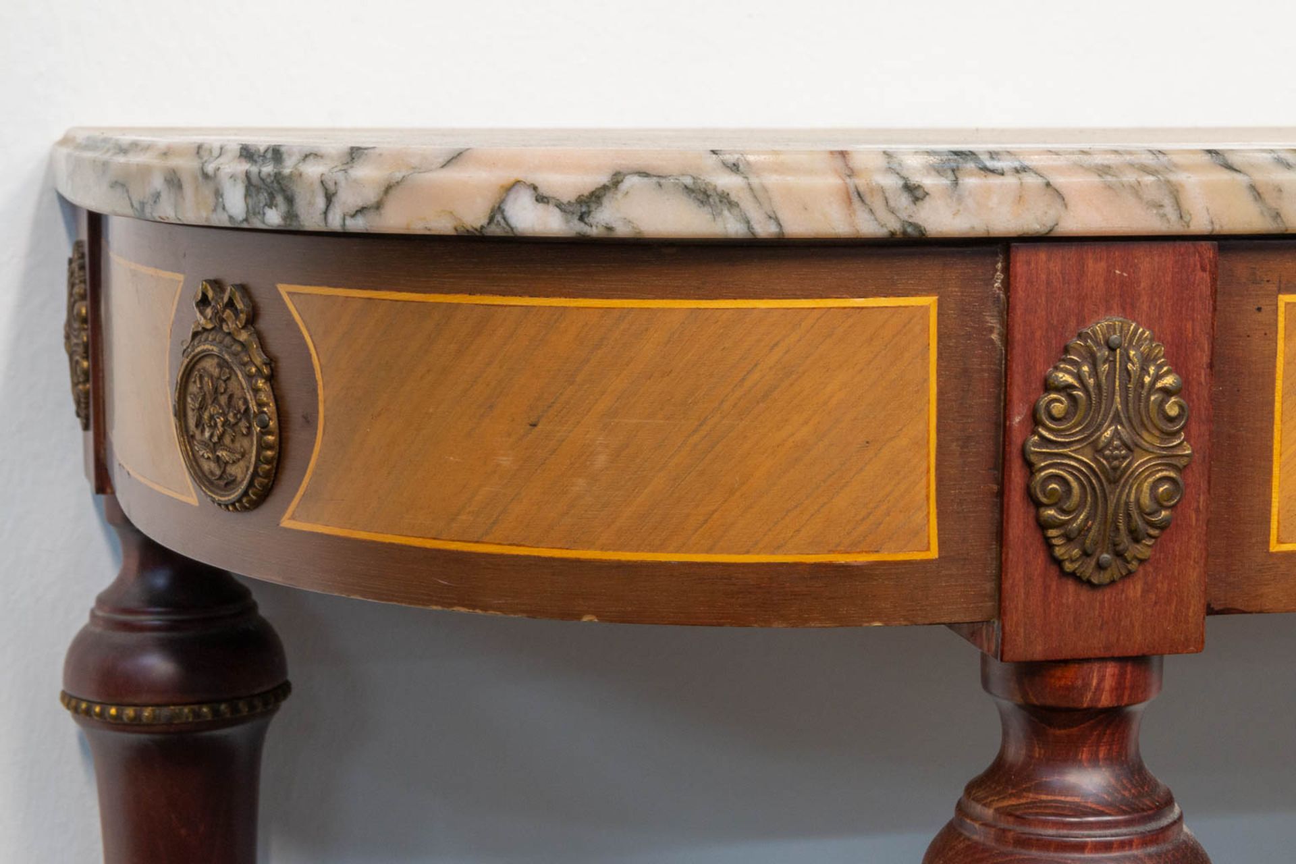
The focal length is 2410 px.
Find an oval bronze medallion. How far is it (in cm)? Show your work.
Location: (1108, 449)
Endpoints: (1095, 582), (1121, 318)
Span in the image = sqrt((1121 - 1095)^2 + (582 - 318)^2) = 265 px
Real span: about 8.0 cm
Distance from the camera = focal length * real span / span in the image = 2410 * 8.0 / 265 = 72.8 cm
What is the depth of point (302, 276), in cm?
76.8
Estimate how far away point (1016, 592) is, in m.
0.738
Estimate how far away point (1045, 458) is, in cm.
72.5
